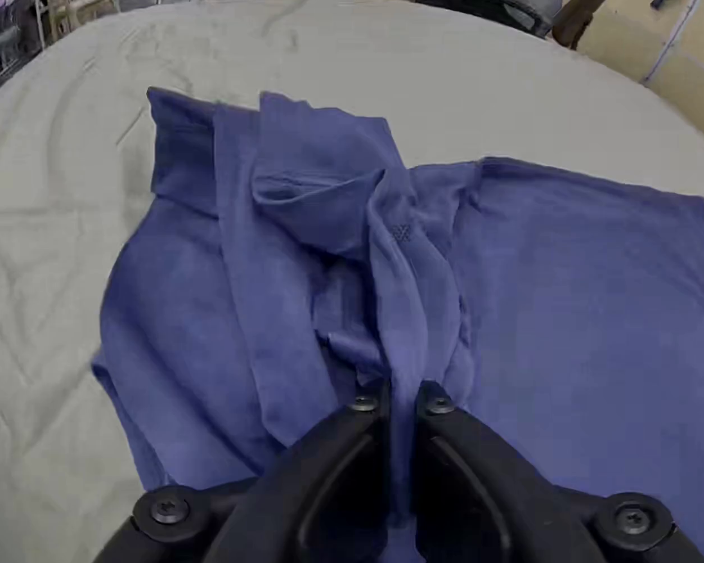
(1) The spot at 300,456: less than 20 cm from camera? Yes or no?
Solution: Yes
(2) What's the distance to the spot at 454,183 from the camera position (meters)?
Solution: 0.177 m
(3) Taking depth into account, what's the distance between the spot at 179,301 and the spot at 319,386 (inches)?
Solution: 3.0 in
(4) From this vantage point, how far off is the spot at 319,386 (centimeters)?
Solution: 11.3 cm
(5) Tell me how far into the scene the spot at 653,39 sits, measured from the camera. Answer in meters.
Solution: 0.781 m
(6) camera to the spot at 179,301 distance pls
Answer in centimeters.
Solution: 13.7 cm
